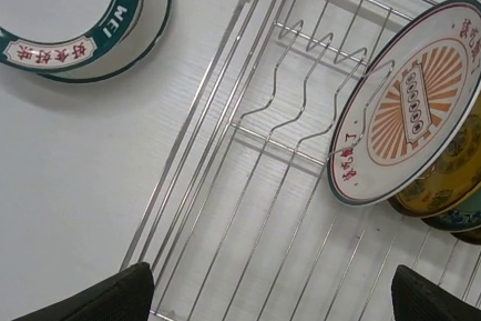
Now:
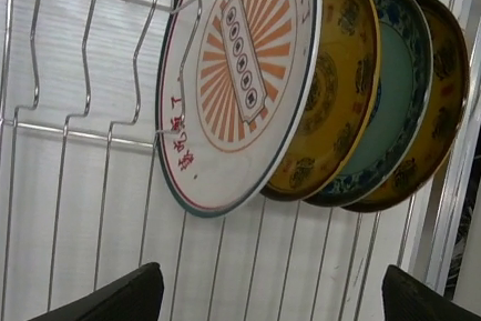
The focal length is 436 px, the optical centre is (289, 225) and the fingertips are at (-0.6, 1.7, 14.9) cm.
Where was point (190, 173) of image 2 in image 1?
[350, 182]
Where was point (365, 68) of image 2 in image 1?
out of view
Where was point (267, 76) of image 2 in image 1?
[434, 111]
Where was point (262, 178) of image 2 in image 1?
[405, 181]
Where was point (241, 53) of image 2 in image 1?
[414, 100]
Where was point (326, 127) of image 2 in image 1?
[467, 166]
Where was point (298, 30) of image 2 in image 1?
[466, 79]
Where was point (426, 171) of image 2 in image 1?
out of view
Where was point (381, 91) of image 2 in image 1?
out of view
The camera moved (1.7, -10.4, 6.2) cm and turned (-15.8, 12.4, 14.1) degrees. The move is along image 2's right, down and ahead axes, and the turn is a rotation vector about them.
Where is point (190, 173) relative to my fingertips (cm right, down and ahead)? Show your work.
In image 1: (350, 182)
Lens distortion: small
Corrected for the turn = (350, 182) rotated by (15.8, -12.4, -14.1) degrees = (228, 52)
Disparity in y = 52 − 173 = -121 px
Pixels from centre = 52 − 225 = -173 px
Depth = (focal length × move down − pixels from centre × move ahead) / disparity = (436 × (-10.4) − (-173) × 6.2) / (-121) = (-4534.4 − (-1072.6)) / (-121) = -3461.8 / (-121) = 28.6 cm
Right of the camera = (x − centre x) × depth / focal length = (190 − 289) × 28.6 / 436 = -6.5 cm
Down from the camera = (y − centre y) × depth / focal length = (173 − 225) × 28.6 / 436 = -3.4 cm
Offset = (right, down, depth) − fingertips = (-6.5, -3.4, 28.6) − (-0.6, 1.7, 14.9) = (-5.9, -5.1, 13.7) cm
If I closed now, would that point be between the fingertips? no
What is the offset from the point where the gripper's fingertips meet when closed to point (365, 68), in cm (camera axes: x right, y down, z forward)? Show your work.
In image 1: out of view, so can't triangulate
Estimated depth ≈ 24.9 cm
Right of the camera = (x − centre x) × depth / focal length = (365 − 289) × 24.9 / 436 = 4.3 cm
Down from the camera = (y − centre y) × depth / focal length = (68 − 225) × 24.9 / 436 = -9.0 cm
Offset = (right, down, depth) − fingertips = (4.3, -9.0, 24.9) − (-0.6, 1.7, 14.9) = (4.9, -10.7, 10.0) cm
If I closed now, would that point be between the fingertips? no
